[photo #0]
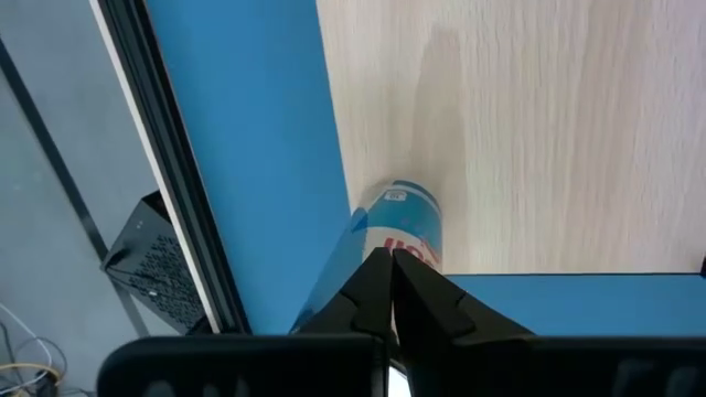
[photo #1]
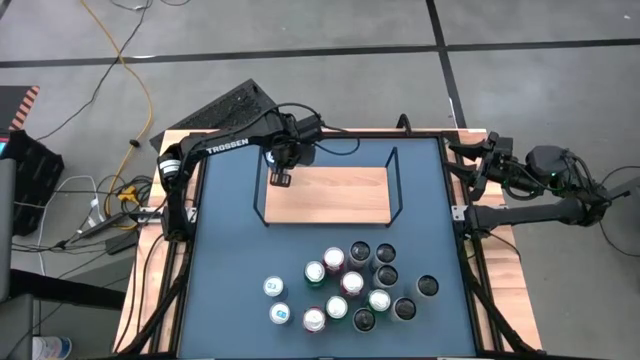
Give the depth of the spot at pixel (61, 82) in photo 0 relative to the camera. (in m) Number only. 1.319
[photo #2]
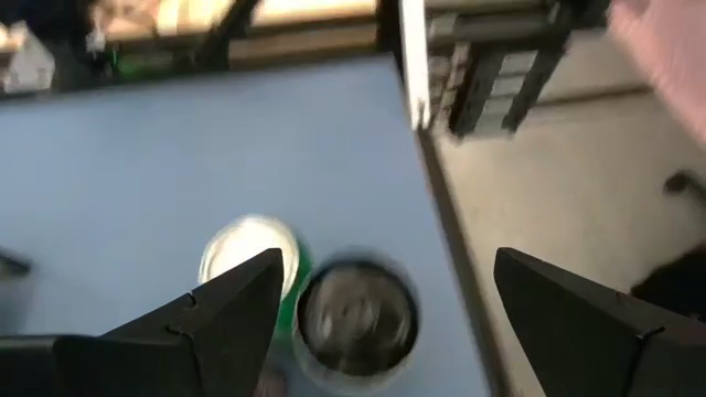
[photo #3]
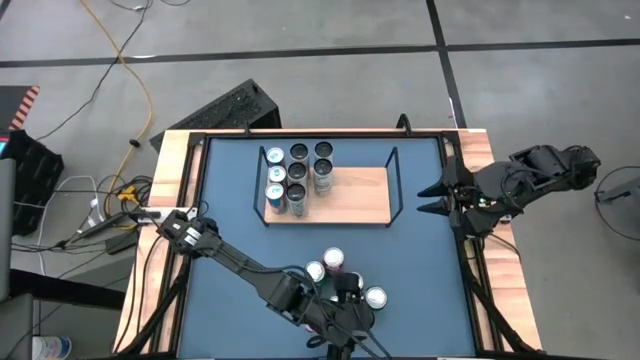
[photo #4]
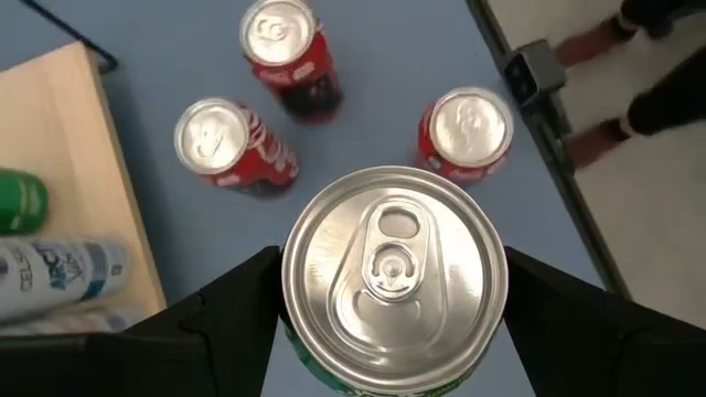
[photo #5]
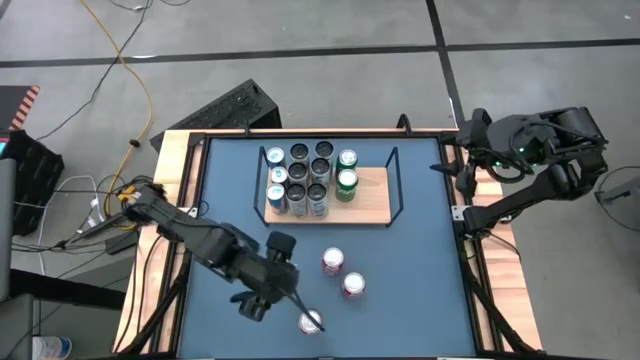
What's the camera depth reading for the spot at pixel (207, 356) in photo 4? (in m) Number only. 0.061
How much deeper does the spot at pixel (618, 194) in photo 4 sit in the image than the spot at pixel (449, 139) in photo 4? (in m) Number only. 0.763
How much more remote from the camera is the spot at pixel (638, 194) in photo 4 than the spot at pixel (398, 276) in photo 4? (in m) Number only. 0.911
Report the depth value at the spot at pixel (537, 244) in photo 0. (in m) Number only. 0.204
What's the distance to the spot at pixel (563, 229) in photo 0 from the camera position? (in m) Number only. 0.198
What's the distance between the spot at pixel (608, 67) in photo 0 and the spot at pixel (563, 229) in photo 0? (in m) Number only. 0.085
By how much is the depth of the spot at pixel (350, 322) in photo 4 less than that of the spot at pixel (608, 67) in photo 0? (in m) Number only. 0.075
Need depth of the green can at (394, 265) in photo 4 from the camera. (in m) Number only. 0.094
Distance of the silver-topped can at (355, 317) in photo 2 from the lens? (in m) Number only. 0.154
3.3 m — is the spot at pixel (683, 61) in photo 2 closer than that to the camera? yes
